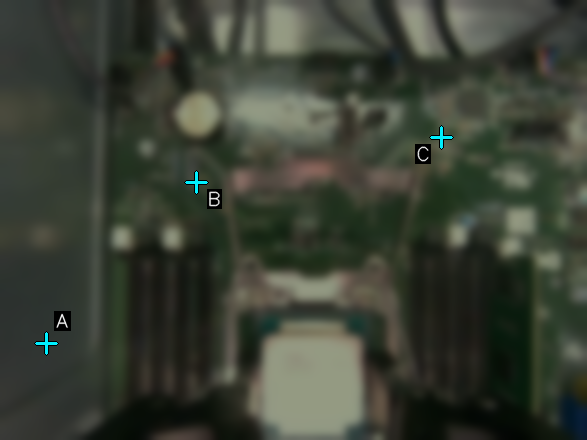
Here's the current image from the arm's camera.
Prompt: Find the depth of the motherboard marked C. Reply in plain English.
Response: The camera sees the motherboard marked C at a depth of 0.165 m.

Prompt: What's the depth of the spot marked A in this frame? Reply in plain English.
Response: The depth of the spot marked A is 0.125 m.

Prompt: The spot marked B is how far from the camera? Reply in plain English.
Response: The spot marked B appears at a camera distance of 0.164 m.

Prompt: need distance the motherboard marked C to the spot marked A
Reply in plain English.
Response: The motherboard marked C and the spot marked A sit about 0.179 m from each other.

